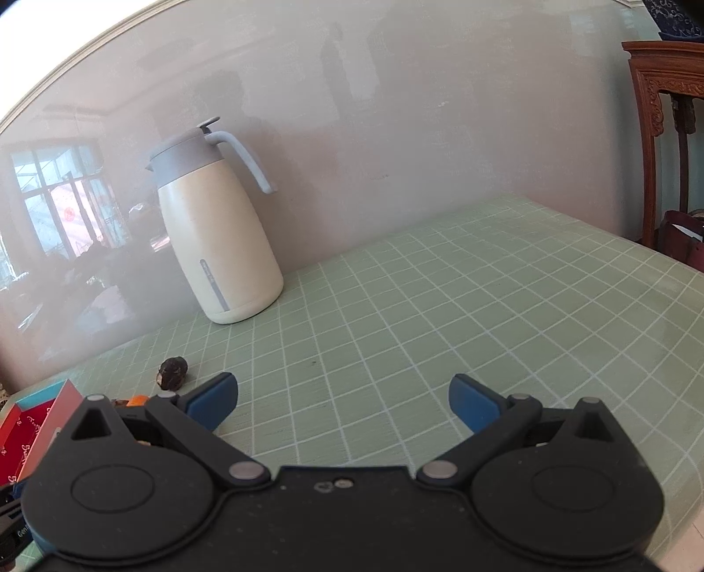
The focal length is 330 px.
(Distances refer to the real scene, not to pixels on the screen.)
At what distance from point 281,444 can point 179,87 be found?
49.6cm

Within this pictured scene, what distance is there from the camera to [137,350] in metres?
0.436

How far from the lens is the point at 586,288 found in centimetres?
25.6

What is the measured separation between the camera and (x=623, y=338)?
18.9cm

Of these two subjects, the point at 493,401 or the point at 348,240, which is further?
the point at 348,240

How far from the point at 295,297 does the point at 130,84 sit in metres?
0.438

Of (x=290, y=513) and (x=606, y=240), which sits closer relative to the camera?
(x=290, y=513)

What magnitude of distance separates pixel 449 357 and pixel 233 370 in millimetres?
215

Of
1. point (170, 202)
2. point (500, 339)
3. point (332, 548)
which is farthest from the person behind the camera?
point (170, 202)

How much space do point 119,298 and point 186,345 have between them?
0.212 m

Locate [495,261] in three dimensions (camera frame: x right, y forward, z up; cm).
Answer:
(17.6, 35.5, 4.5)

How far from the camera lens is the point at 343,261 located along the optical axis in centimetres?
48.0

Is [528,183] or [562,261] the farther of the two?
[528,183]

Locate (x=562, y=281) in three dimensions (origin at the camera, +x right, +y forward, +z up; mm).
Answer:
(220, 280, 19)

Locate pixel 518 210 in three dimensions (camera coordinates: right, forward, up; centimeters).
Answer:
(28.0, 46.3, 14.5)

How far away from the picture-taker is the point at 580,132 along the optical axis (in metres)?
0.511

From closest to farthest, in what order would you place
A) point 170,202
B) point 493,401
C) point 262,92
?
point 493,401 < point 170,202 < point 262,92

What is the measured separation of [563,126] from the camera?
1.642 ft

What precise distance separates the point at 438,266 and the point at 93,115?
0.582 m

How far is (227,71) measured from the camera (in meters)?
0.378

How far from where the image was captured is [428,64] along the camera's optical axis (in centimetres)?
42.4

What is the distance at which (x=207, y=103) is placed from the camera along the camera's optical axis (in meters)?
0.393

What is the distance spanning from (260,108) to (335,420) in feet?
1.416
